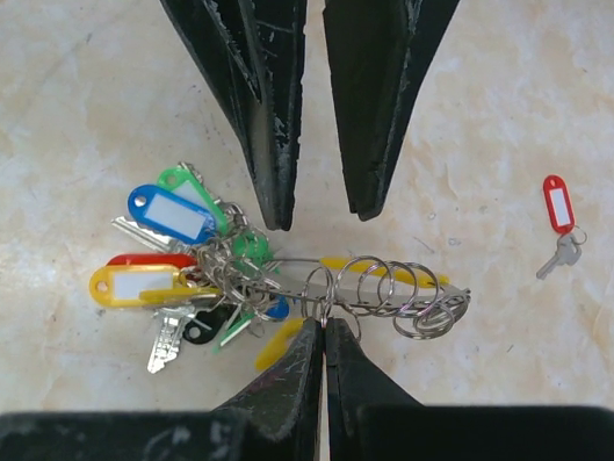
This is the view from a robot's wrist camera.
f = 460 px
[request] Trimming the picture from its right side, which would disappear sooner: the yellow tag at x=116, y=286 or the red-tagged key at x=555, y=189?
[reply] the red-tagged key
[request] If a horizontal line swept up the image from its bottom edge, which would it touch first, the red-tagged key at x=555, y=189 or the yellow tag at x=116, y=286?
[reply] the yellow tag
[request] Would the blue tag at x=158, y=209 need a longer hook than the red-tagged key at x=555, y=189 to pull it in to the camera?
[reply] no
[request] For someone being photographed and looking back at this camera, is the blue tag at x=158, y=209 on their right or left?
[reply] right
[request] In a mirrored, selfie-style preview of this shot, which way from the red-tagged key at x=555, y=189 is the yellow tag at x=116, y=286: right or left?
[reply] right
